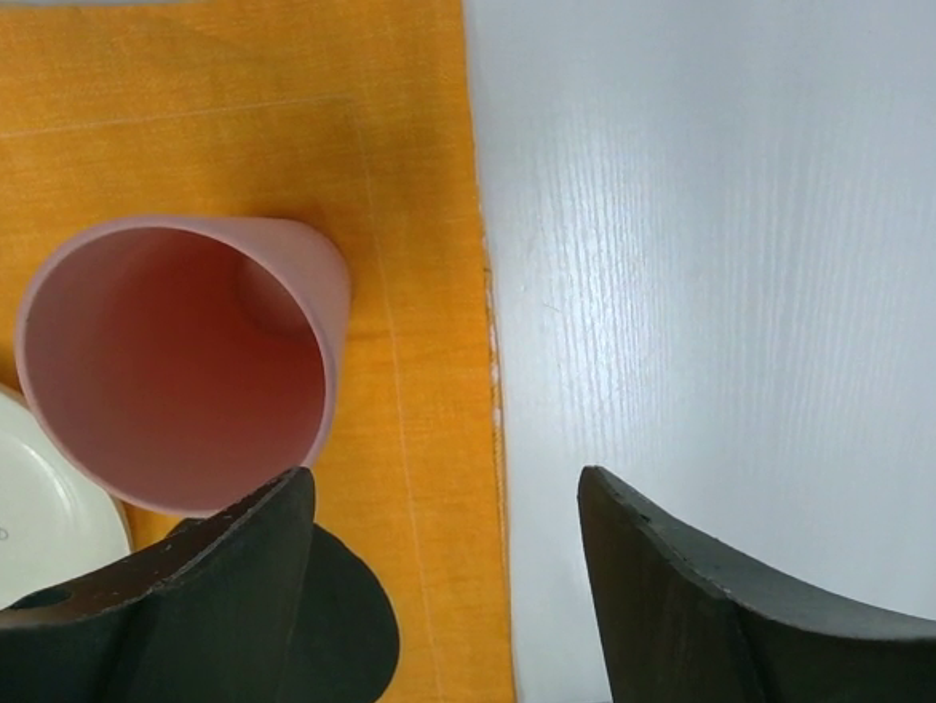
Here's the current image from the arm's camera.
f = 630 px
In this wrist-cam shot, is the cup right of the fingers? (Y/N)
N

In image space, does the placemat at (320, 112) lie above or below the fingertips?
above

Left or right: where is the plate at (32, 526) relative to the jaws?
left

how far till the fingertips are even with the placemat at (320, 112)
~17.3 centimeters

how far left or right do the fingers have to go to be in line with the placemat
5.4 centimeters left

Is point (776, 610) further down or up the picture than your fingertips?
down

